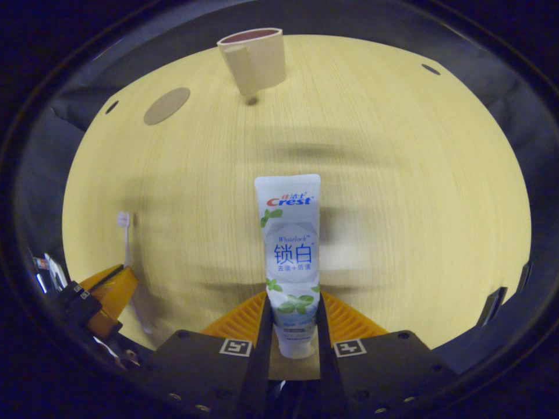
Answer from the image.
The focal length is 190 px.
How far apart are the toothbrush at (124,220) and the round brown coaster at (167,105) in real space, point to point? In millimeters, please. about 193 mm
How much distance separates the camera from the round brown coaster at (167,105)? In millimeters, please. about 208 mm
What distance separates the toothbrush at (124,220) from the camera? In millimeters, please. about 165 mm
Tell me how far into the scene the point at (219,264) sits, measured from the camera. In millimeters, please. about 148 mm
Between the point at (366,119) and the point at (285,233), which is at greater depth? the point at (366,119)
